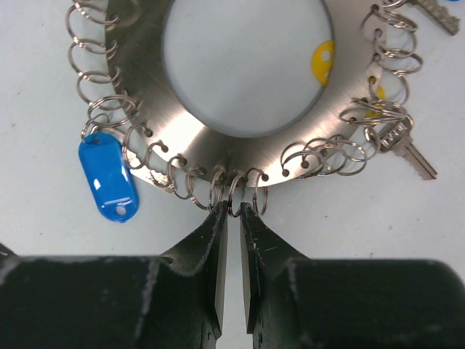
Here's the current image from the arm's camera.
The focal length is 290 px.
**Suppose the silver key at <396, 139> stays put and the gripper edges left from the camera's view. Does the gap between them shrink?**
no

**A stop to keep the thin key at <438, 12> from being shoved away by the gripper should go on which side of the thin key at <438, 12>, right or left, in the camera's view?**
right

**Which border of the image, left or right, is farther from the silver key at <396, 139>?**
left

